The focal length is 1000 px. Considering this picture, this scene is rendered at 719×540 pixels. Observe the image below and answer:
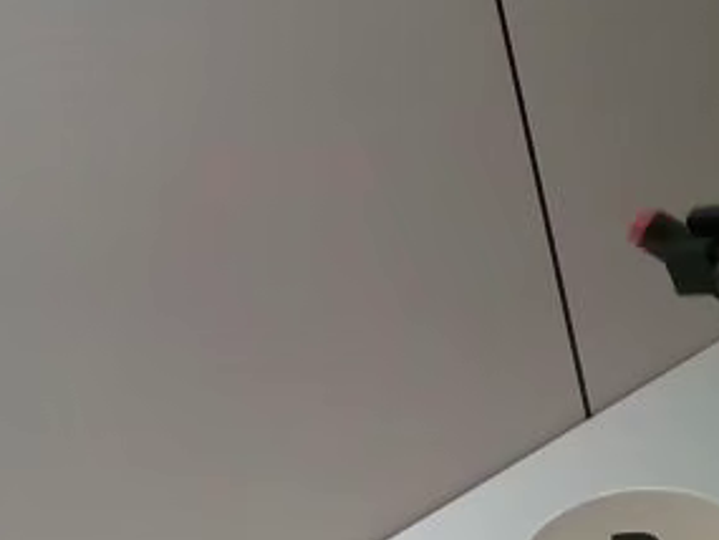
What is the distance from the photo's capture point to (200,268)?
0.49 meters

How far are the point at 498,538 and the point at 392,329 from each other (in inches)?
5.10

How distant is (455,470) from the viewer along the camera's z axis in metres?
0.59

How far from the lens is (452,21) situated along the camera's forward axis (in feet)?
1.74

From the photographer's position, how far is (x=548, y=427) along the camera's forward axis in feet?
2.04

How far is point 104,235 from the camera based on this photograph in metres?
0.46

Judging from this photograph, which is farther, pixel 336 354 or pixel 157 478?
pixel 336 354

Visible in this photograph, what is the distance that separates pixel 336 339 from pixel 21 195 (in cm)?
18.1

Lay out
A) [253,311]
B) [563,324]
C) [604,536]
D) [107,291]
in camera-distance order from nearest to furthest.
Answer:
[604,536] < [107,291] < [253,311] < [563,324]

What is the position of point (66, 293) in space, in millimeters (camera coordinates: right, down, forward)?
(-135, 11, 459)

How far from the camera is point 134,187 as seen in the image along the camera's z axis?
1.523 ft

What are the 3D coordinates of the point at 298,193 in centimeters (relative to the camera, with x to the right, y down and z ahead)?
(-3.1, -3.9, 50.8)

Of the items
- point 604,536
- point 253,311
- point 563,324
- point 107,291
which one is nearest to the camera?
point 604,536

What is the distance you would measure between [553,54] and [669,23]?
8.9 cm

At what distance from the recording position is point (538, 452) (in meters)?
0.62

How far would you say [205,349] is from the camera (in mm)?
499

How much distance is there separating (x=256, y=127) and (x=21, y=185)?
115 mm

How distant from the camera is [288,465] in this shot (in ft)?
1.76

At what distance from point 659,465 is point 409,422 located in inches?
5.78

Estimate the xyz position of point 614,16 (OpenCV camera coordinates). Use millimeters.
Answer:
(150, -149, 582)

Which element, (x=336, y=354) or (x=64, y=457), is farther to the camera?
(x=336, y=354)

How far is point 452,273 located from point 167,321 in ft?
0.55
